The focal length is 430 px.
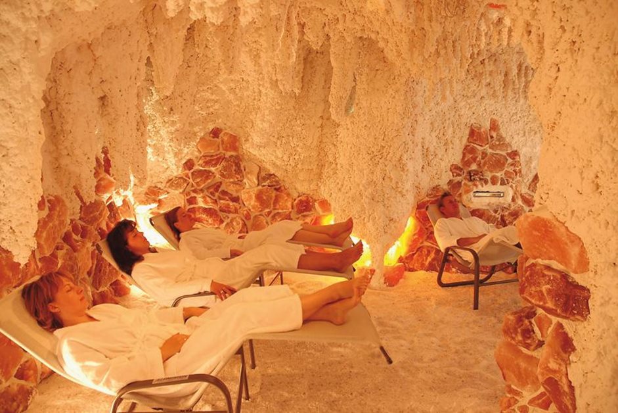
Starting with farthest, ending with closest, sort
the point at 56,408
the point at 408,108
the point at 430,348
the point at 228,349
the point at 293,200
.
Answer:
the point at 293,200, the point at 408,108, the point at 430,348, the point at 56,408, the point at 228,349

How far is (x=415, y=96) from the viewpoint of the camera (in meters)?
3.71

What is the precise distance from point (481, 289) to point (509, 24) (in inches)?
86.2

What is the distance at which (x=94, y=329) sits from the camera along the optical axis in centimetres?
176

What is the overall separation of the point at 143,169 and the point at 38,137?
148 cm

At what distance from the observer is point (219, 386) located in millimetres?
1498

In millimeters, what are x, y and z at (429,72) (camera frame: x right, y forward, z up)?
(898, 3207, 998)

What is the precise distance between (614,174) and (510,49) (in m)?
3.28

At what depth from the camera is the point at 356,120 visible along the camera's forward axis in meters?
3.94

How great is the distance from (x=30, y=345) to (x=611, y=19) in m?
2.24

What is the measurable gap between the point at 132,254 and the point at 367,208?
6.89ft

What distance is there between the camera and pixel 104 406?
219 centimetres

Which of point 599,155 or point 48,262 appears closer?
point 599,155

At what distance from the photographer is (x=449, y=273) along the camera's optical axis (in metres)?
4.28

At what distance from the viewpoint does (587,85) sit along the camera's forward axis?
131 cm

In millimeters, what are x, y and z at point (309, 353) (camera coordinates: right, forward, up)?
(0, 2695, -917)

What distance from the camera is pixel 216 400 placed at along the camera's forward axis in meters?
2.21

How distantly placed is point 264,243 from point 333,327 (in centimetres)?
146

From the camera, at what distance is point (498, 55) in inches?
161

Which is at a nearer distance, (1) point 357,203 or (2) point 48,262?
(2) point 48,262

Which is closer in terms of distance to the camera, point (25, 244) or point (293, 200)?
point (25, 244)

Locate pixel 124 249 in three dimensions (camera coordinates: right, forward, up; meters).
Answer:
(-1.12, 2.62, -0.26)

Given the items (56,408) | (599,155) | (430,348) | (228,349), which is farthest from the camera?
(430,348)
